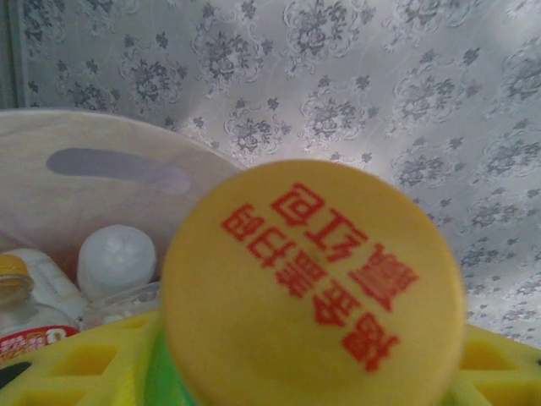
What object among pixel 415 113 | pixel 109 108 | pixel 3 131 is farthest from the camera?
pixel 109 108

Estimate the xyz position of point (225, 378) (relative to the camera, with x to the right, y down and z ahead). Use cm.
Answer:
(-0.7, 2.3, 4.4)

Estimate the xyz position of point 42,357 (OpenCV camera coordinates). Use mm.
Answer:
(-46, 30, 65)

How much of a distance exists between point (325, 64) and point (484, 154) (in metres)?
0.19

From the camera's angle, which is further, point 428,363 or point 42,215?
point 42,215

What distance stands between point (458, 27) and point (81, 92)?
0.37 meters

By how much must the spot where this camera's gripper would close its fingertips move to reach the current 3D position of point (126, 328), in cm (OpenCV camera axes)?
(-3.6, -0.6, -1.6)

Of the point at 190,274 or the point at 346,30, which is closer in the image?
the point at 190,274

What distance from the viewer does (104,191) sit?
0.786ft

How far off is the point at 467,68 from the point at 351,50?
0.10 m

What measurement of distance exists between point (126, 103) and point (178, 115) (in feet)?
0.19

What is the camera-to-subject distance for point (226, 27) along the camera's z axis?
0.28 metres

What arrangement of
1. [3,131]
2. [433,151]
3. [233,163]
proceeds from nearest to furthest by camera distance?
1. [3,131]
2. [233,163]
3. [433,151]

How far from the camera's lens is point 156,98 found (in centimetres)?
34.5

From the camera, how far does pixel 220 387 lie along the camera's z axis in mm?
44

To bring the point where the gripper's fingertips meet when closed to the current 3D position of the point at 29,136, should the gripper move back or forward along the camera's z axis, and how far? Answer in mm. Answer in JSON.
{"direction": "forward", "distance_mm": 85}

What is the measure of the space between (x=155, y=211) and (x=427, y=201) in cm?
30.4

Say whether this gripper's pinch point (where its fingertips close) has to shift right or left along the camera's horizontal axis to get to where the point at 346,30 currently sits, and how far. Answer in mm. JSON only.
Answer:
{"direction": "right", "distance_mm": 57}

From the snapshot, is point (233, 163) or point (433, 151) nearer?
point (233, 163)

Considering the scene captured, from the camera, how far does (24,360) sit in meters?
0.06

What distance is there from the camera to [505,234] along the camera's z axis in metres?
0.41

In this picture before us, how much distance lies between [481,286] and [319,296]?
1.821 feet

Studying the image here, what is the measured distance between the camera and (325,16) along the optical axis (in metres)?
0.27

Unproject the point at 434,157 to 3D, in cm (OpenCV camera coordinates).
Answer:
(16.7, -4.8, 34.5)

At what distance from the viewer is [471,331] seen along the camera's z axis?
69 millimetres

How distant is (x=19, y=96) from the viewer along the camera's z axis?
0.36m

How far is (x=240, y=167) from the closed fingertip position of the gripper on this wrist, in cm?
14.4
